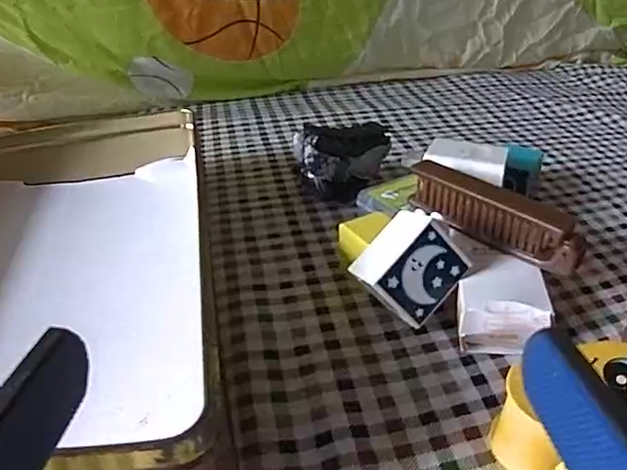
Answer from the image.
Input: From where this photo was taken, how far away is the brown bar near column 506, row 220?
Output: 23.0 cm
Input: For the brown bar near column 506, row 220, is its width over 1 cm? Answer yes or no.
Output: Yes
